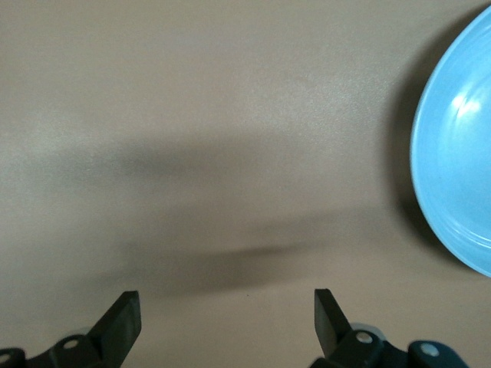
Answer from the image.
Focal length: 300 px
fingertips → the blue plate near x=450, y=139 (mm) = 179
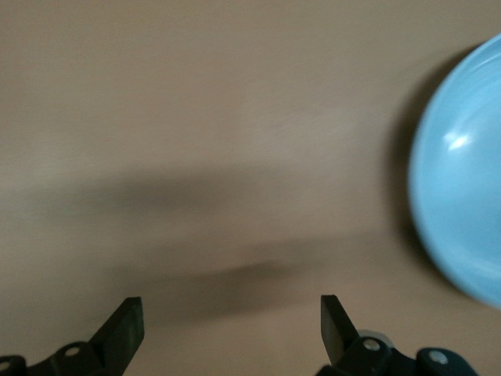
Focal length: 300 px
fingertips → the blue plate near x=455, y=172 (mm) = 178
